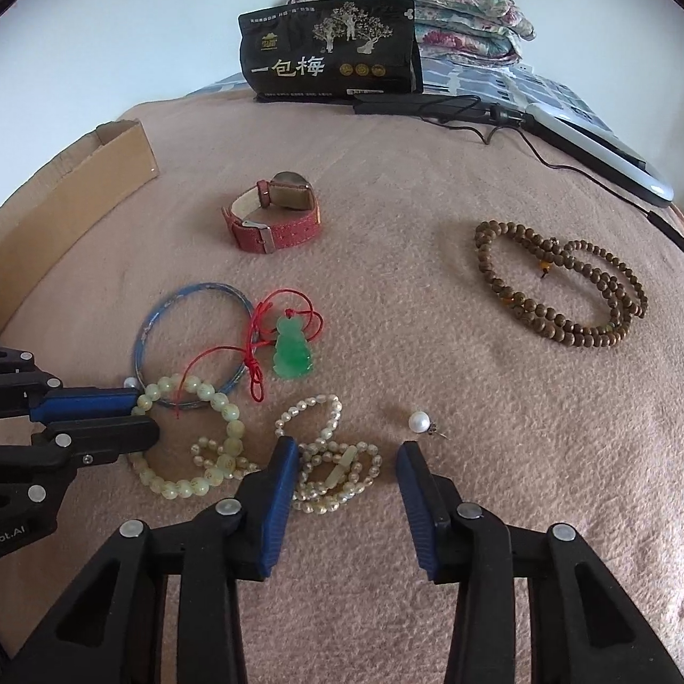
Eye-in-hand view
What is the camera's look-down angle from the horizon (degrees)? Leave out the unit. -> 58
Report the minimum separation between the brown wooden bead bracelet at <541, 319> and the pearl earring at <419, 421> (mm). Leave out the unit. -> 71
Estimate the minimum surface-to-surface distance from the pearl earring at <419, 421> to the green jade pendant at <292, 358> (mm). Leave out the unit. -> 46
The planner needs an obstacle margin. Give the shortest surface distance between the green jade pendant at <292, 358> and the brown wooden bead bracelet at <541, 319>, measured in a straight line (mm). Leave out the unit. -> 92
